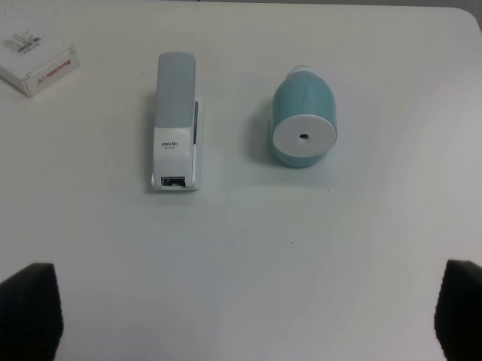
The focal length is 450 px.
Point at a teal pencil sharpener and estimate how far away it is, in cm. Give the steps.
Location: (303, 124)
Edges: (302, 66), (302, 167)
Apparent span = 167 - 66 = 101 px
True span ≈ 10.0 cm
Distance = focal length · true span / apparent span = 450 · 10.0 / 101 = 44.6 cm
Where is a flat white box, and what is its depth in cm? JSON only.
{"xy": [34, 66], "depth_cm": 51.8}
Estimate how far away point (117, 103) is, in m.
0.53
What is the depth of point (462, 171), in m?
0.47
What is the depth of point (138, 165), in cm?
47.8
